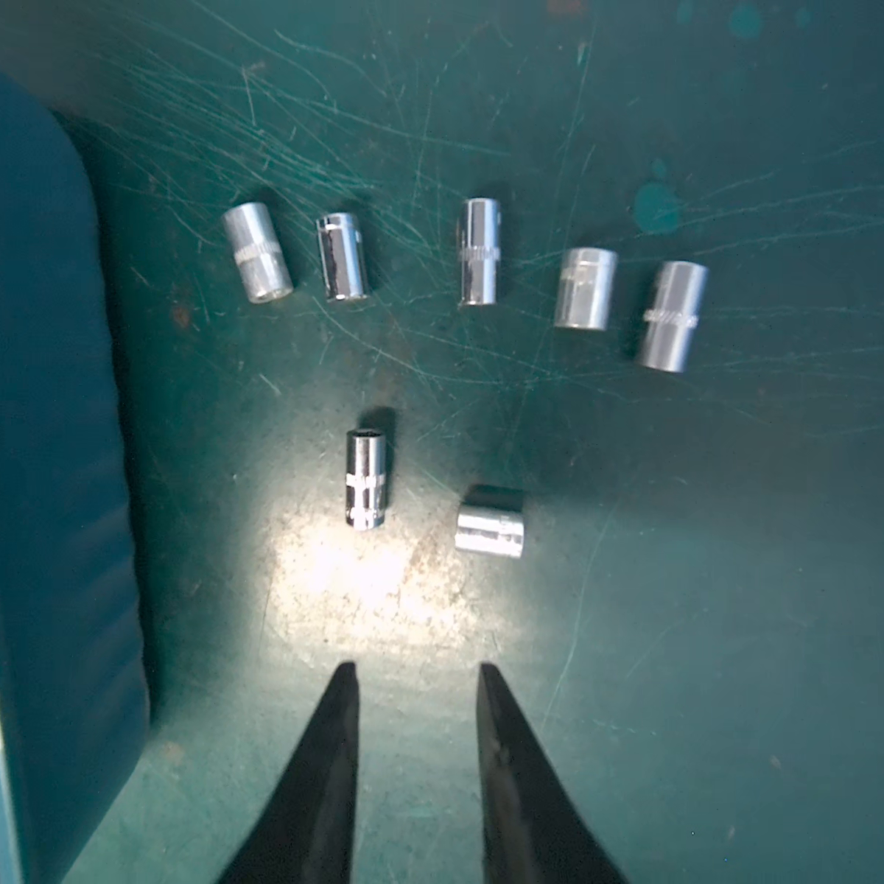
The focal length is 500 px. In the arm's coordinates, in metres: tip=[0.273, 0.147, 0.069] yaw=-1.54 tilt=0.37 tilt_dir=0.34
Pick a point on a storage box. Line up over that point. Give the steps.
Storage box: pixel (20, 382)
Spot straight below the gripper: (428, 581)
Offset right in the image ≈ -0.088 m
Offset up in the image ≈ 0.058 m
Image right, in the arm's axes = (cos(yaw), sin(yaw)) = (cos(-1.54), sin(-1.54)) = (0.031, -1.000)
Image up, in the arm's axes = (-sin(yaw), cos(yaw)) = (1.000, 0.031)
Move = offset right × image right + offset up × image up = -0.088 × (0.031, -1.000) + 0.058 × (1.000, 0.031) = (0.055, 0.090) m
Target = tip + move = (0.273, 0.147) + (0.055, 0.090) = (0.328, 0.237) m
Length of the move = √(0.055² + 0.090²) = 0.105 m
Lined up already (within 0.02 m)? 0.105 ≥ 0.02, so no
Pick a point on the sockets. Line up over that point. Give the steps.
Sockets: pixel (479, 252)
Spot straight below the gripper: (428, 581)
Offset right in the image ≈ 0.013 m
Offset up in the image ≈ 0.090 m
Image right, in the arm's axes = (cos(yaw), sin(yaw)) = (cos(-1.54), sin(-1.54)) = (0.031, -1.000)
Image up, in the arm's axes = (-sin(yaw), cos(yaw)) = (1.000, 0.031)
Move = offset right × image right + offset up × image up = 0.013 × (0.031, -1.000) + 0.090 × (1.000, 0.031) = (0.090, -0.010) m
Target = tip + move = (0.273, 0.147) + (0.090, -0.010) = (0.363, 0.137) m
Length of the move = √(0.090² + (-0.010)²) = 0.091 m
Lined up already (within 0.02 m)? 0.091 ≥ 0.02, so no
